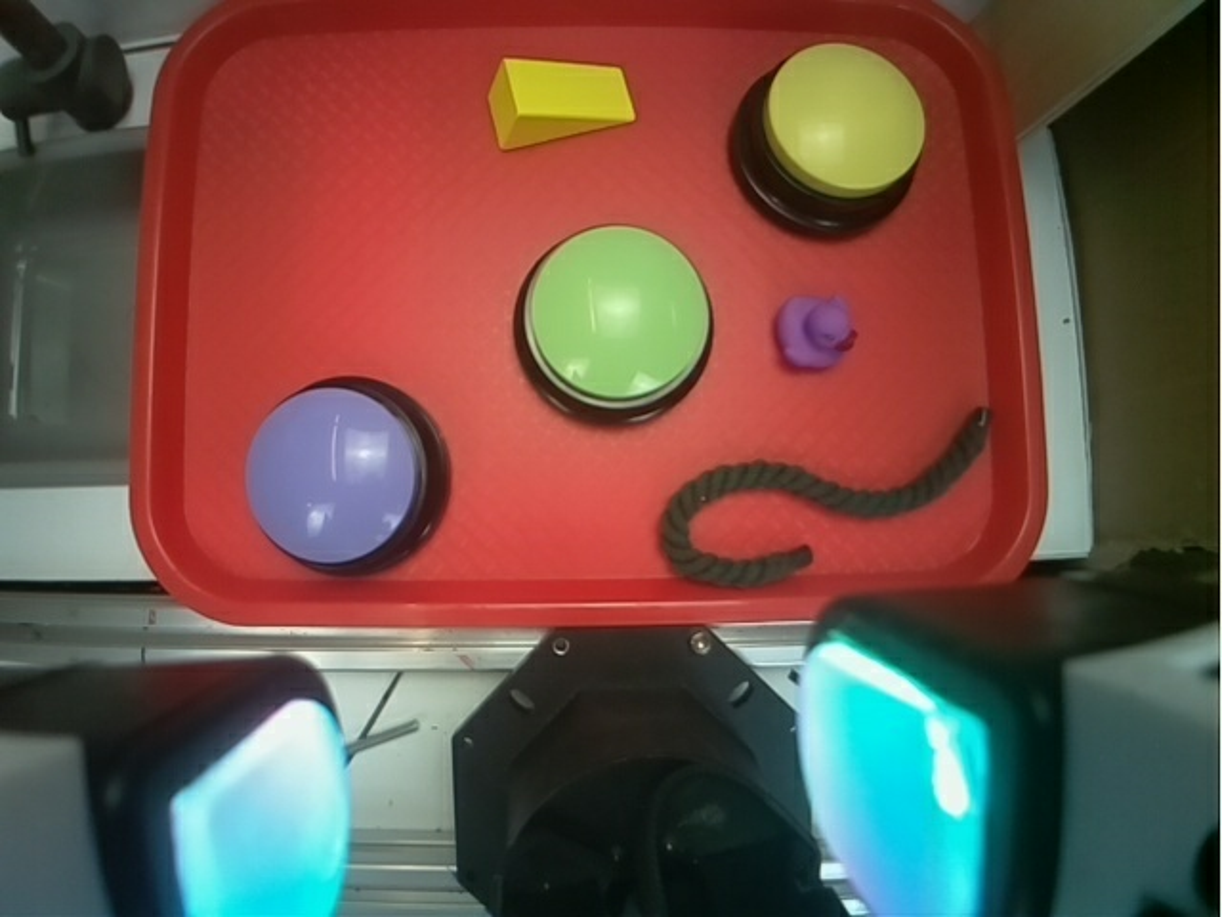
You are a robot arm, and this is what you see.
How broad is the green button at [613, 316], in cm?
About 7.8 centimeters
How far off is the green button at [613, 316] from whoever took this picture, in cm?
About 25.2 centimeters
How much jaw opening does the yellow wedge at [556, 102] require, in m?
About 0.034 meters
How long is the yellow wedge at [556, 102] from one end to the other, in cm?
About 6.4 centimeters
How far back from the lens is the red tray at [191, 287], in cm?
About 28.2 centimeters
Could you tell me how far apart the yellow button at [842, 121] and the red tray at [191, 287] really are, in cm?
About 30.2 centimeters
